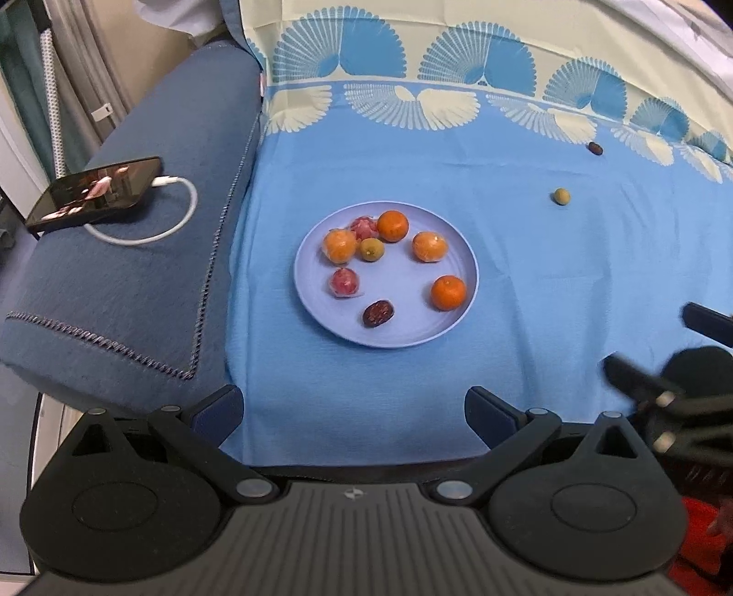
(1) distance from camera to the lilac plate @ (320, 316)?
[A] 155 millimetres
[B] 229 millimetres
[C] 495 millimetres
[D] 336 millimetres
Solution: D
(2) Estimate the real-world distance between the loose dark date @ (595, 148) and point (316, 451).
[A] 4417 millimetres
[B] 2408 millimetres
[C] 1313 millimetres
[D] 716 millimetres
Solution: D
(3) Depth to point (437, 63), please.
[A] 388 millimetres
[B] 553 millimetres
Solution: B
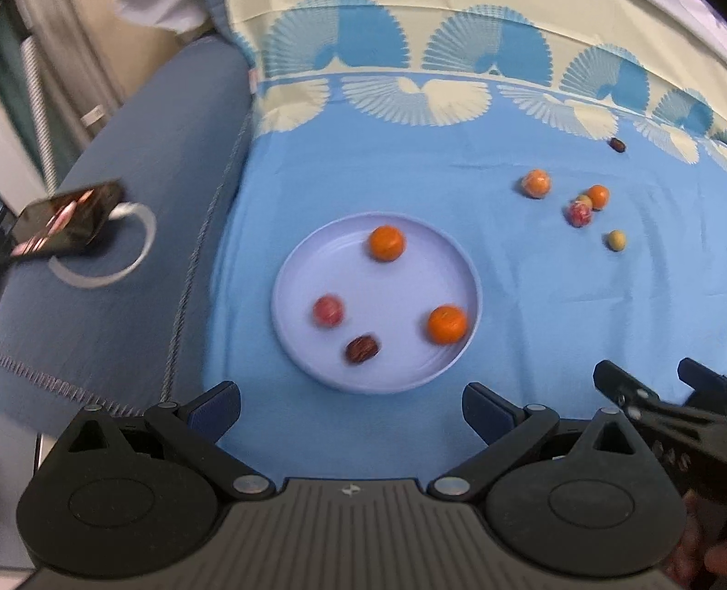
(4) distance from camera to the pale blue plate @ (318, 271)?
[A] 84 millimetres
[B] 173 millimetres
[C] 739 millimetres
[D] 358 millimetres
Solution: D
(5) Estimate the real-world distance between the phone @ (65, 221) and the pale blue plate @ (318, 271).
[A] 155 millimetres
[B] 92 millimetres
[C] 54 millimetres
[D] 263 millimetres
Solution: D
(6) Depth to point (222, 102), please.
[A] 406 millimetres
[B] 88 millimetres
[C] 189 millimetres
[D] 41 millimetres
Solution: A
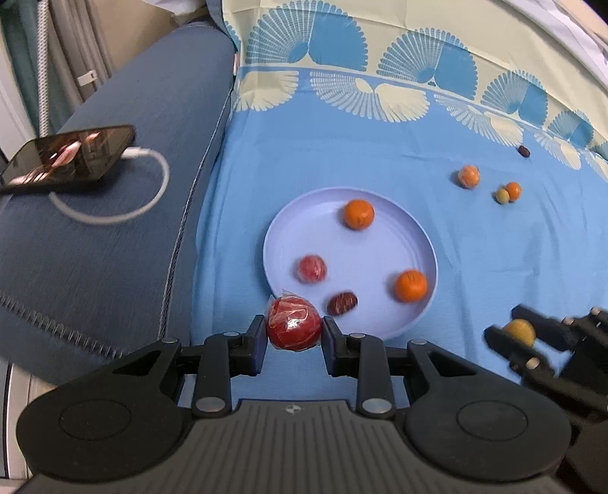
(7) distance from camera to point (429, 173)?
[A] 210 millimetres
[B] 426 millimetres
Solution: B
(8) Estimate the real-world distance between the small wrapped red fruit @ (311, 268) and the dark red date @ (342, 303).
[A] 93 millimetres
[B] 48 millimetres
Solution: B
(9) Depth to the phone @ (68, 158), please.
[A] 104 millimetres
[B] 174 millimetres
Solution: B
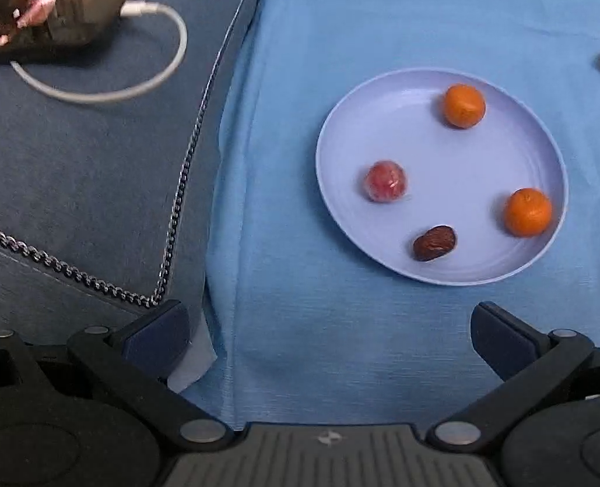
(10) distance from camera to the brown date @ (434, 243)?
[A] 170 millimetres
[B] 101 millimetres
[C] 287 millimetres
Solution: C
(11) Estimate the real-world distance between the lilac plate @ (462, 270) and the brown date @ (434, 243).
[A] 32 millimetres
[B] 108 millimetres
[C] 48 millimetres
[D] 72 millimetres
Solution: A
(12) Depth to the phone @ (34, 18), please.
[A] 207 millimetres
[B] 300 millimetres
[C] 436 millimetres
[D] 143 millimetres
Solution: A
